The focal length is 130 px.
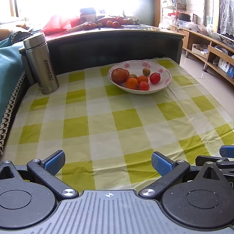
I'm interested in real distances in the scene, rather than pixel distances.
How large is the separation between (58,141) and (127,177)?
5.94 inches

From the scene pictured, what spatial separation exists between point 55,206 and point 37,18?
287.9cm

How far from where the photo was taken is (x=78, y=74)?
0.432 m

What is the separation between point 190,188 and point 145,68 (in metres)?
0.375

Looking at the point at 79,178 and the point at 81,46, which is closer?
the point at 79,178

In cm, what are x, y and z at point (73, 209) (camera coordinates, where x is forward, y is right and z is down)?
(4.6, -1.8, 4.1)

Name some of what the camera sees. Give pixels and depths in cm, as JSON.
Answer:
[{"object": "green checked tablecloth", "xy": [101, 122], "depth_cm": 28.2}, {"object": "higher dark table", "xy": [109, 43], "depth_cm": 41.0}, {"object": "steel flask", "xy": [42, 63], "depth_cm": 30.0}]

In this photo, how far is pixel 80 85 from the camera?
38.8cm

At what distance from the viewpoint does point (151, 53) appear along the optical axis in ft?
1.560

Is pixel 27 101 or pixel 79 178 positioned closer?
pixel 79 178

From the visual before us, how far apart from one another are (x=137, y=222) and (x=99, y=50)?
18.58 inches

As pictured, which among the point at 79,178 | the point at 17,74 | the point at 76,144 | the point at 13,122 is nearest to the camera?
the point at 79,178

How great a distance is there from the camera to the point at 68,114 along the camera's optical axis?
11.85 inches

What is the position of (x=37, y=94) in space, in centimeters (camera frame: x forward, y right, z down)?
(37.2, -25.2, -7.5)

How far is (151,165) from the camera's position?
0.692 feet

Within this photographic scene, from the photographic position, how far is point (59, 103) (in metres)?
0.331

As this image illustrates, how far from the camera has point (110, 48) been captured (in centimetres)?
42.5

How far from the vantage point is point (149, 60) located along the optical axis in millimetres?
472
